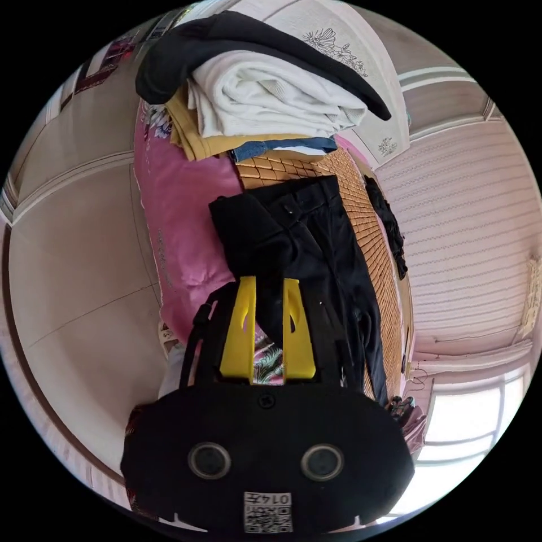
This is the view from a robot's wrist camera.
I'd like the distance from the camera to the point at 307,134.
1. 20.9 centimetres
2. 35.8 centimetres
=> 1
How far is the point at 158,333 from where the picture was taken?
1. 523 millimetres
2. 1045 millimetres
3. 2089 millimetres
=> 1
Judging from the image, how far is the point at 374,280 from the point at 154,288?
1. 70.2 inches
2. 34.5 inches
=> 2
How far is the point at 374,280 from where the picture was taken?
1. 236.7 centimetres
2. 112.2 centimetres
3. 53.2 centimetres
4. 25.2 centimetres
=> 3
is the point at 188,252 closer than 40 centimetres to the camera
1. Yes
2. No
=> 1
